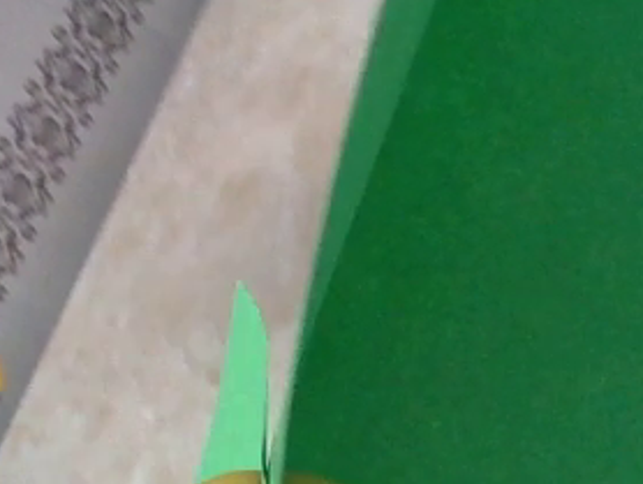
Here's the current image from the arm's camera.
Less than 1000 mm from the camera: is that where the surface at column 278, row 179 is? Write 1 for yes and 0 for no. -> 1
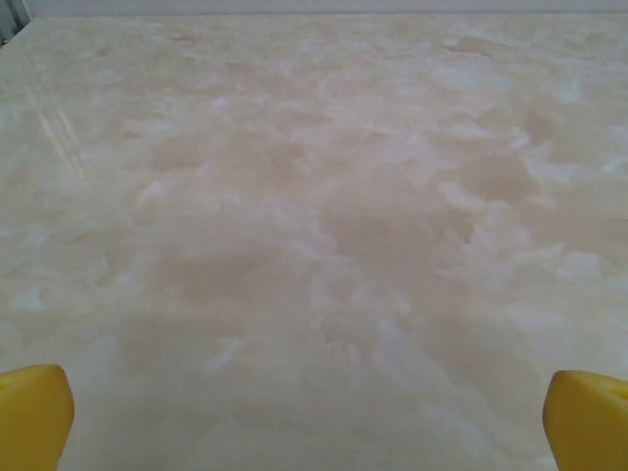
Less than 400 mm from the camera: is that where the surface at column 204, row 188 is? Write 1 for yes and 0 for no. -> 1
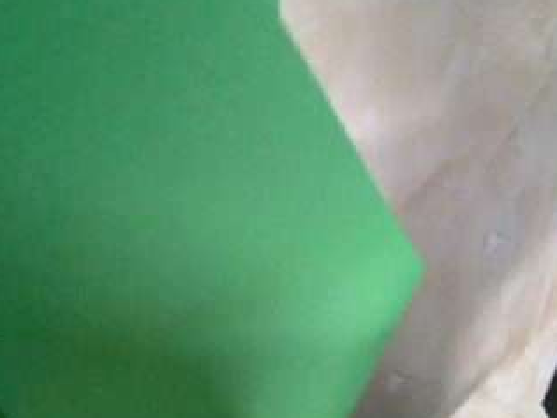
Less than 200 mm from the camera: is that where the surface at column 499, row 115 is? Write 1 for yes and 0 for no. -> 1
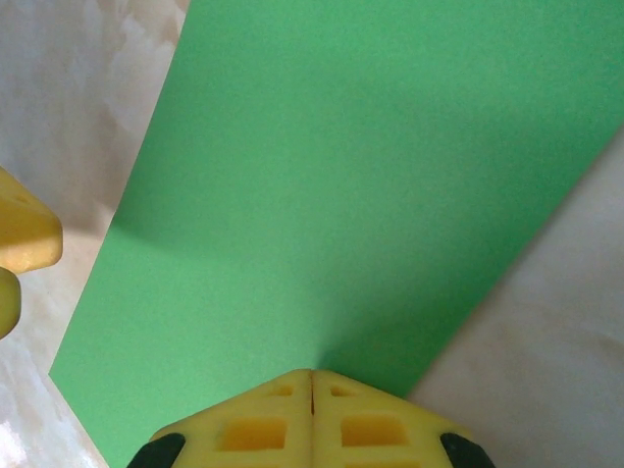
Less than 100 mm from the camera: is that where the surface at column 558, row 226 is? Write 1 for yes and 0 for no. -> 1
